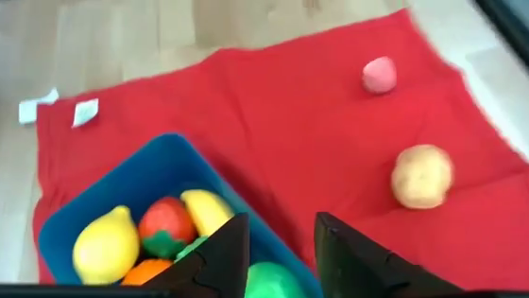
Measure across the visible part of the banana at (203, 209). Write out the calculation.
True size ≈ 2.8 cm
Edge pixels: (191, 216), (222, 200)
Size in the image = √((222 − 191)² + (216 − 200)²) = 35 px
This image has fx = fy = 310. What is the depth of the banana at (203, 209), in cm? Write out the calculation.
Distance = focal length × true size / size in the image = 310 × 2.8 / 35 = 24.8 cm
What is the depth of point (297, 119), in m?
0.310
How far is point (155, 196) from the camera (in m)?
0.267
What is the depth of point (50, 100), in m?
0.356
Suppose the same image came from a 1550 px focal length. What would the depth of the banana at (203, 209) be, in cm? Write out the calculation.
Distance = focal length × true size / size in the image = 1550 × 2.8 / 35 = 124.0 cm
